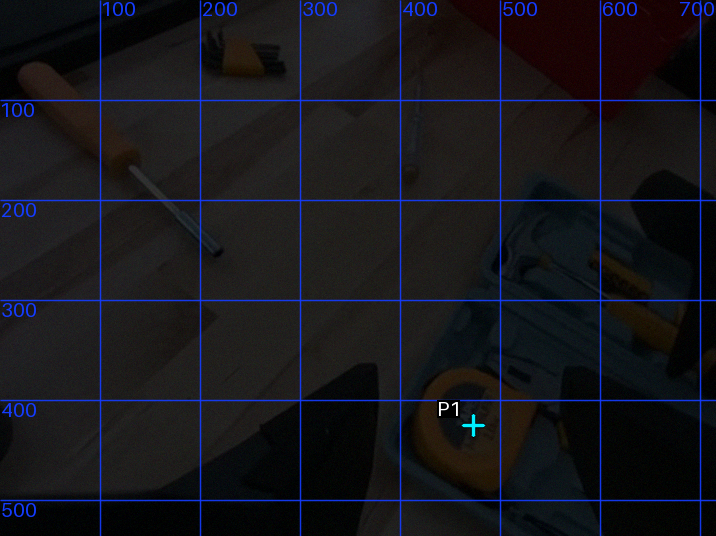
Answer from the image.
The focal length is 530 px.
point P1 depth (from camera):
274 millimeters
